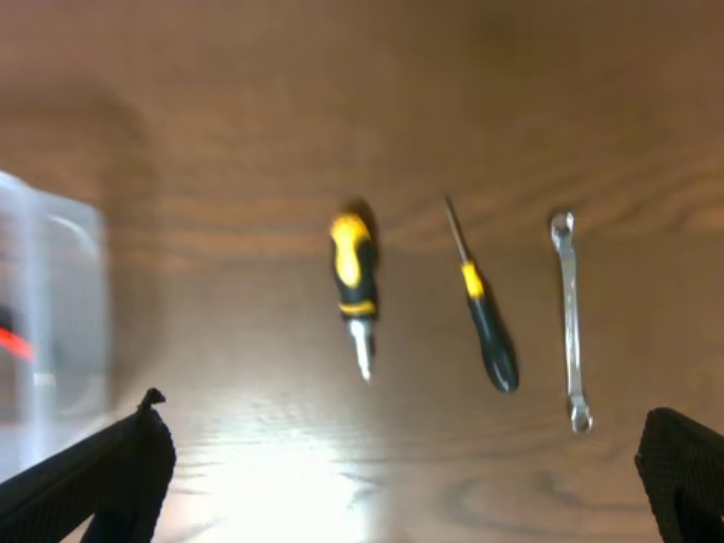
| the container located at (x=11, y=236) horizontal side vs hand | left |
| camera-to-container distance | 35.9 centimetres |
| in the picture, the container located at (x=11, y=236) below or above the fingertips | above |
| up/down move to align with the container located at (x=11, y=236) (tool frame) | 5.6 centimetres down |
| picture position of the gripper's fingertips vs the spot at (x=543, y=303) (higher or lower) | lower |
